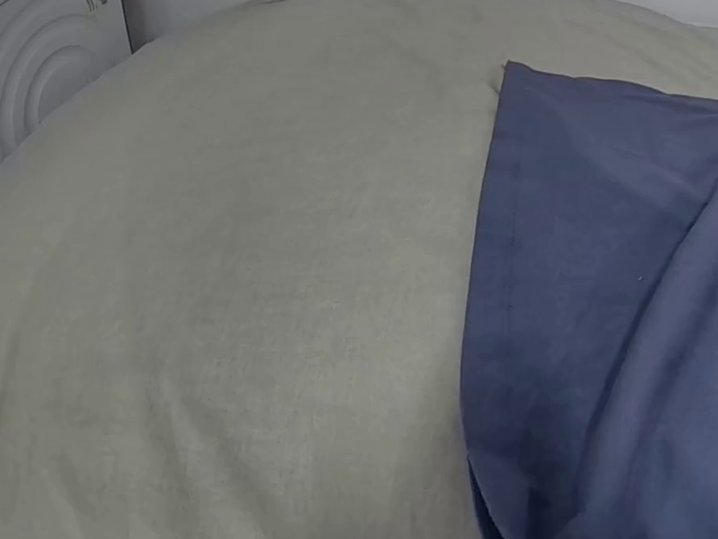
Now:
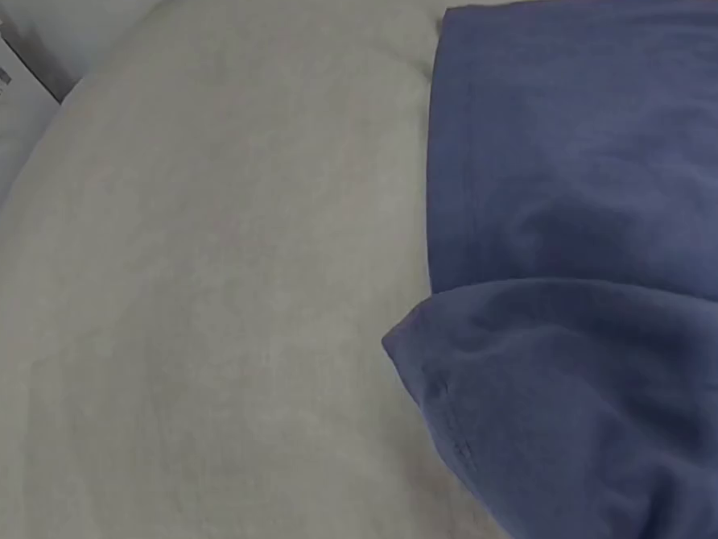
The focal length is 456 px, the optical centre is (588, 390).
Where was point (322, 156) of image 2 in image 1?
[419, 121]
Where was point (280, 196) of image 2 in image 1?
[383, 133]
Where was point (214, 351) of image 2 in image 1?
[309, 195]
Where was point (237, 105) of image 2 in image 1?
[346, 82]
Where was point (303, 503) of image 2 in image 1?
[360, 278]
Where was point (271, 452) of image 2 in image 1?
[344, 249]
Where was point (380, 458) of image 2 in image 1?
[434, 261]
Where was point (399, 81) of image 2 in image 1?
[478, 99]
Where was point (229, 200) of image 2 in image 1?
[338, 126]
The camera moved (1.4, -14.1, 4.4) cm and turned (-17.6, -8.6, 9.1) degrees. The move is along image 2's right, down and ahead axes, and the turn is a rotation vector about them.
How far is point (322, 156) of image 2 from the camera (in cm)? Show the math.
Match in image 1: (419, 121)
Lens distortion: too large to triangulate
Depth by eye ≈ 19.1 cm
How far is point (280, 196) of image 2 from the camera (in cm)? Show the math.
Match in image 1: (383, 133)
Lens distortion: too large to triangulate
Depth by eye ≈ 18.5 cm
